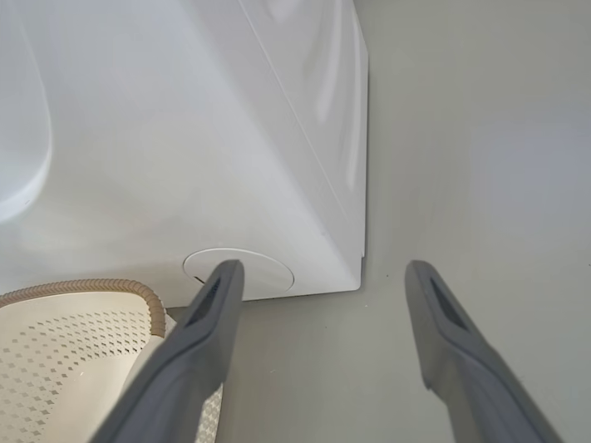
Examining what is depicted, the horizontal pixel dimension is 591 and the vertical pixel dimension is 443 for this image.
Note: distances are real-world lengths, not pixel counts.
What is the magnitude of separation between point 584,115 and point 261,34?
38.1 cm

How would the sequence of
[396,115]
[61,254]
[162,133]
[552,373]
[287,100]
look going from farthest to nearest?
[396,115], [61,254], [552,373], [287,100], [162,133]

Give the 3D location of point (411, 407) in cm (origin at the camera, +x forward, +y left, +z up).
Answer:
(35.4, -10.1, -16.1)

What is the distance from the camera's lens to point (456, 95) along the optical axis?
0.52m

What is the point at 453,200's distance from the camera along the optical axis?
1.437 ft

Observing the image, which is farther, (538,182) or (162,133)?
(538,182)

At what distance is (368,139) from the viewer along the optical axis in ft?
1.77

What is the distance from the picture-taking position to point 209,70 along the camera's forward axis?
206 millimetres

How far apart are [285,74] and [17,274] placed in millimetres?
381

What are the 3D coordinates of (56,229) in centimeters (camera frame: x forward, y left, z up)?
(35.9, 20.8, -0.7)

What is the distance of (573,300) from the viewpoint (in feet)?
1.12

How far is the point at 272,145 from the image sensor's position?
9.90 inches

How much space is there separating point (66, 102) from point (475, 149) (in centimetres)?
41.0

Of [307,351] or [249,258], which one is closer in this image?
[249,258]

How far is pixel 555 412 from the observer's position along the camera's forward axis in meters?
0.31

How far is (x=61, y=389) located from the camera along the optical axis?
519 mm

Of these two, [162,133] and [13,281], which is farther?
[13,281]

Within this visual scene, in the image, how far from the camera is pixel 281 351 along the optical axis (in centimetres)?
43.3

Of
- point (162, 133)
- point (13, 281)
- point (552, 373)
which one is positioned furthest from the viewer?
point (13, 281)

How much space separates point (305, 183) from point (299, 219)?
0.03m

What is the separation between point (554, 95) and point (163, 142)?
17.44 inches

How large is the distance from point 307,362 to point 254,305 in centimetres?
9.6

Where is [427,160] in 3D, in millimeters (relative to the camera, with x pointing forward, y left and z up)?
(479, -159, 73)
